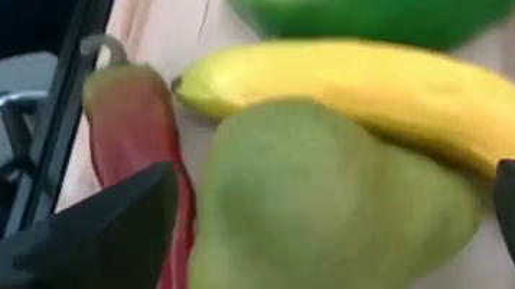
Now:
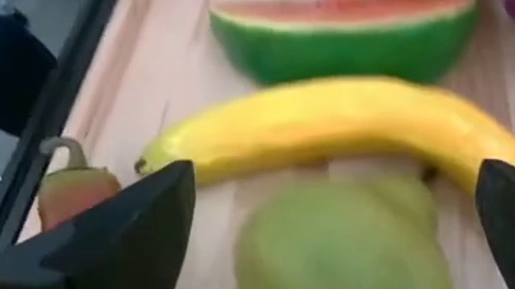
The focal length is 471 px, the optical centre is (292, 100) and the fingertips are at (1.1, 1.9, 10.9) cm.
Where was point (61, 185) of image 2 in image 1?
[106, 82]
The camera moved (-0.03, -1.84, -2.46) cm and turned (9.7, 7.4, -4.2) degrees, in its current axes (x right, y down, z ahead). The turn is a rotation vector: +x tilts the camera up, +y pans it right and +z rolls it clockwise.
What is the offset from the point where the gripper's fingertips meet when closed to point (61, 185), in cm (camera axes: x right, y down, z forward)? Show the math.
Match in image 1: (106, 82)
Lens distortion: small
Corrected for the turn = (106, 82) rotated by (-9.7, -7.4, 4.2) degrees = (29, 147)
Disparity in y = 147 - 185 = -38 px
Pixels from centre = 147 - 100 = 47 px
Depth = (focal length * move down - pixels from centre * move ahead) / disparity = (471 * (-1.84) - 47 * (-2.46)) / (-38) = (-866.64 - (-115.62)) / (-38) = -751.02 / (-38) = 19.8 cm
Right of the camera = (x - centre x) * depth / focal length = (61 - 292) * 19.8 / 471 = -9.7 cm
Down from the camera = (y - centre y) * depth / focal length = (185 - 100) * 19.8 / 471 = 3.6 cm
From the fingertips = (right, down, depth) - fingertips = (-9.7, 3.6, 19.8) - (1.1, 1.9, 10.9) = (-10.8, 1.7, 8.9) cm
Between the fingers? no
